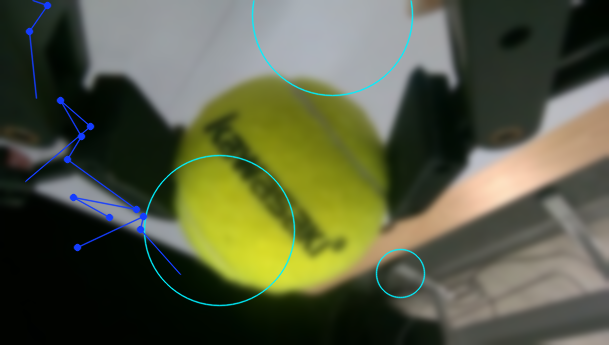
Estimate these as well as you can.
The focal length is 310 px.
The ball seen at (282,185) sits 88 millimetres from the camera.
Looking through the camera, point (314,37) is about 256 millimetres away.
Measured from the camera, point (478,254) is 1670 millimetres away.
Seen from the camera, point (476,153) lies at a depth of 326 millimetres.
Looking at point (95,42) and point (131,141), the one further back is point (95,42).
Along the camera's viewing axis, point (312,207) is 89 millimetres out.
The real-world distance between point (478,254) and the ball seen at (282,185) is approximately 1895 millimetres.
